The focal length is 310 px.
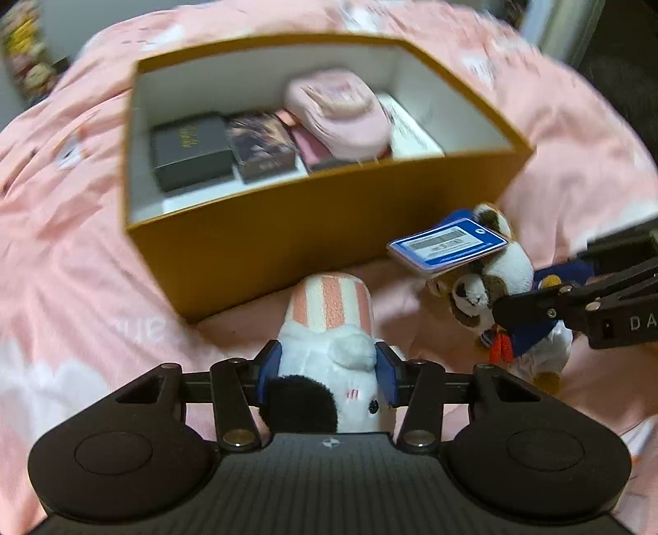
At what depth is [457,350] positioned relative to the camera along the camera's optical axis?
0.697 feet

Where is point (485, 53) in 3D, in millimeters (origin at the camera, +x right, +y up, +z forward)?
(379, 548, 535)

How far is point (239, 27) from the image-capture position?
14.43 inches

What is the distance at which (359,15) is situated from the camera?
0.493 m

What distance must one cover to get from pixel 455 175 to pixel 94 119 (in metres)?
0.436

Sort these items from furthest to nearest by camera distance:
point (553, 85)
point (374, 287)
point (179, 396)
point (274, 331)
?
point (553, 85) > point (374, 287) > point (274, 331) > point (179, 396)

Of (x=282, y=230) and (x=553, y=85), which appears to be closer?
(x=282, y=230)

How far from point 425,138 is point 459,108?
0.057 metres

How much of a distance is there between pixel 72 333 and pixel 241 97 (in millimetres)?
272

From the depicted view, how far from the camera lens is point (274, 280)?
7.85 inches

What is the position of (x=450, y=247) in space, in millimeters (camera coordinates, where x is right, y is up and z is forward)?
(62, 15, 151)

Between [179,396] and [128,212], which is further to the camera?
[128,212]

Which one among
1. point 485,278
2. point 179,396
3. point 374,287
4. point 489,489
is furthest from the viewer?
point 374,287

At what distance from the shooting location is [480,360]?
0.208 meters

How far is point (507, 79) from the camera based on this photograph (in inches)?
15.91

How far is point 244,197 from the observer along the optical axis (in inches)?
4.89

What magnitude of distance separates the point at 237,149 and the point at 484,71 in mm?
527

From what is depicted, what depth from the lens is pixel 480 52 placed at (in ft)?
1.739

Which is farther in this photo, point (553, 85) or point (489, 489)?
point (553, 85)

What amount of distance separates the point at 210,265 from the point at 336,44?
27.1 cm

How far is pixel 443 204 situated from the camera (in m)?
0.212

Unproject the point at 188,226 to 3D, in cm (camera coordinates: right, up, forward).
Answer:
(-6.2, 2.1, 12.3)

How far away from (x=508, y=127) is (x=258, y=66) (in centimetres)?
24.6
